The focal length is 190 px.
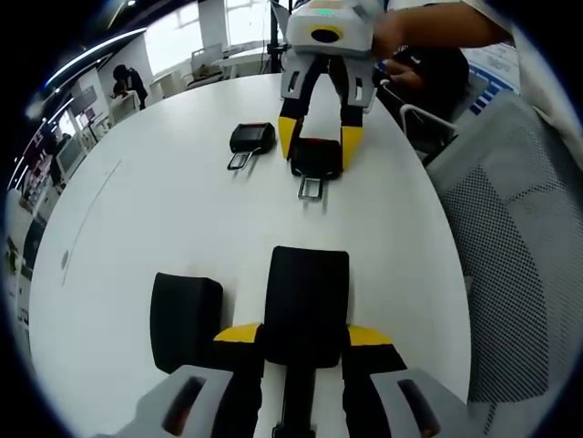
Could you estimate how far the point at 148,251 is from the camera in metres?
0.16

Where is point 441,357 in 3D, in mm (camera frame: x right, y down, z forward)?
(121, 107, 105)

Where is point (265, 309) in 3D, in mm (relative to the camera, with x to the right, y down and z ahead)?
(-19, 43, 101)

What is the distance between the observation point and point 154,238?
0.16 m

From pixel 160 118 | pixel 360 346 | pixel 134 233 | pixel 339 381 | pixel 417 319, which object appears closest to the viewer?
pixel 360 346

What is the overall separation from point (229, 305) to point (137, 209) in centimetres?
18.7

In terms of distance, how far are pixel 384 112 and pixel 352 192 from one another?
26.8 cm

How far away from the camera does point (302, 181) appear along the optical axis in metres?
0.19

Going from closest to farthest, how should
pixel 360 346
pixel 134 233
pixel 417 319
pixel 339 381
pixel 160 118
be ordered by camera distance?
pixel 360 346
pixel 339 381
pixel 417 319
pixel 134 233
pixel 160 118

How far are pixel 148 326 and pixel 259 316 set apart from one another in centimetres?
10.8

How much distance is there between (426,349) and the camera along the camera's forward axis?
11.1 centimetres

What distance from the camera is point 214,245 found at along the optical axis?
0.16 metres

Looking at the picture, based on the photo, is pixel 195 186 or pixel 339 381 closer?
pixel 339 381

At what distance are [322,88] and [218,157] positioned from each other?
0.35 metres

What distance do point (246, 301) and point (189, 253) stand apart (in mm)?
72

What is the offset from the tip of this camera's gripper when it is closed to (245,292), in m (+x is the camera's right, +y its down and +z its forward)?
(-0.045, -0.012, 0.024)

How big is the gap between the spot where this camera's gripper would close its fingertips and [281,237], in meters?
0.07

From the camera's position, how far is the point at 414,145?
2.392 ft

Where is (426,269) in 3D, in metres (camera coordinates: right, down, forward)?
(0.117, 0.034, 0.147)

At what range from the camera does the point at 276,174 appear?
0.20m

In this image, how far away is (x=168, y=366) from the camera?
0.08 meters

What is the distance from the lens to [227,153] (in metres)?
0.23

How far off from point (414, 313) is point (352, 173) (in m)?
0.16

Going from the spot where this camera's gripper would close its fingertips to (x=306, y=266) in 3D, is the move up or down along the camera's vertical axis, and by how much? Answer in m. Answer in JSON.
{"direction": "up", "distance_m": 0.038}

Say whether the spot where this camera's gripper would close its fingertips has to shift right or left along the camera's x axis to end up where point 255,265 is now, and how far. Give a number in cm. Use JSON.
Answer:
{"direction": "left", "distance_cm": 3.9}

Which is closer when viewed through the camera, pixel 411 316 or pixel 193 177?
pixel 411 316

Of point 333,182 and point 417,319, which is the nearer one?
point 417,319
